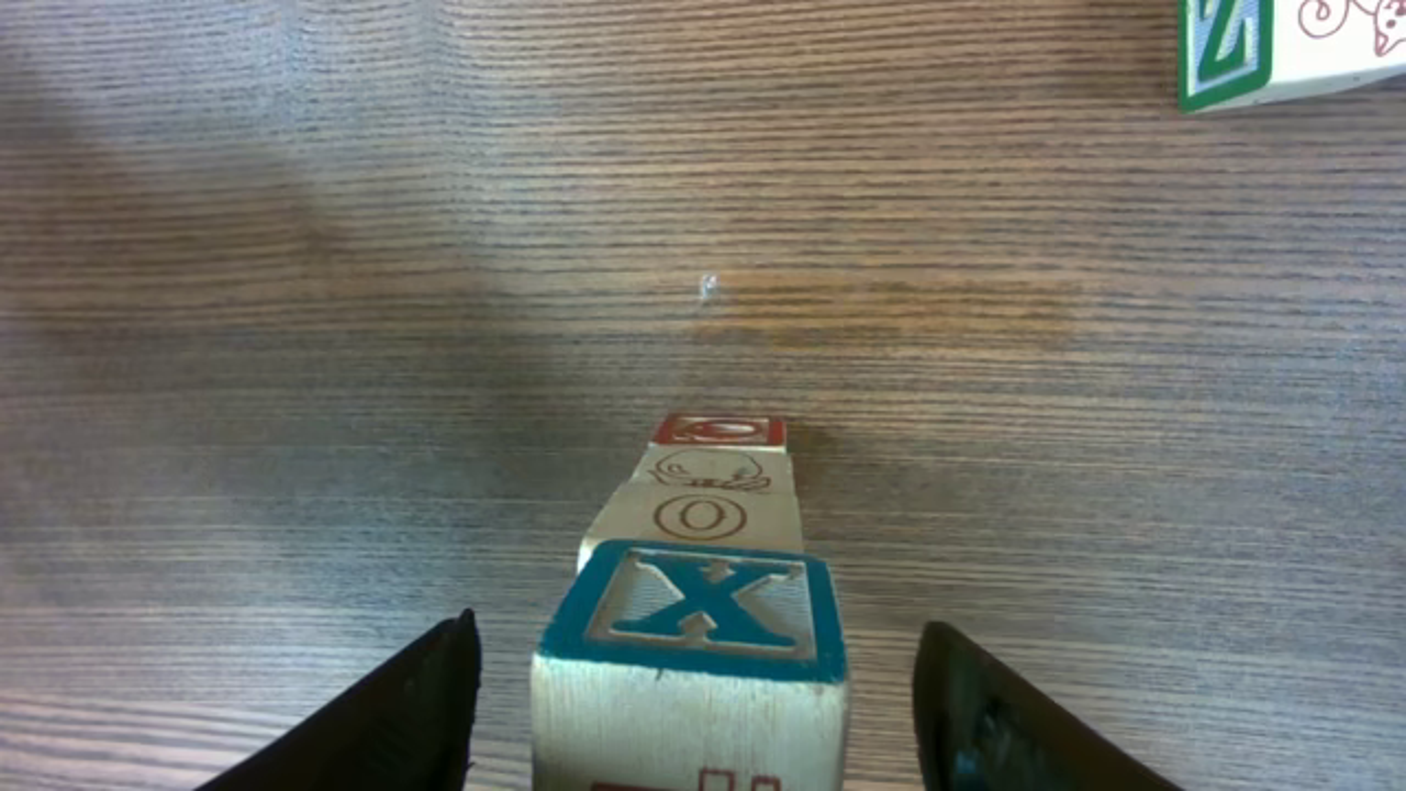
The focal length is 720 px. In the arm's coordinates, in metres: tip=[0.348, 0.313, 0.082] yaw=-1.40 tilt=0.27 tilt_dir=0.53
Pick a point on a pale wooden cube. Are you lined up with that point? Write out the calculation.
Pale wooden cube: at (690, 673)
Going straight down, the gripper lands at: (732, 467)
Gap right in the image ≈ 0.003 m
Gap up in the image ≈ 0.015 m (measured in the arm's xy plane; from this camera angle, the point appears below the landing spot)
Image right, in the arm's axes = (cos(yaw), sin(yaw)) = (cos(-1.40), sin(-1.40)) = (0.170, -0.985)
Image up, in the arm's axes = (-sin(yaw), cos(yaw)) = (0.985, 0.170)
Move = gap right × image right + gap up × image up = 0.003 × (0.170, -0.985) + 0.015 × (0.985, 0.170) = (0.015, 0.000) m
Goal = tip + move = (0.348, 0.313) + (0.015, 0.000) = (0.363, 0.313) m
Length of the move = √(0.015² + 0.000²) = 0.015 m
Lined up (within 0.02 m)? 0.015 < 0.02, so yes
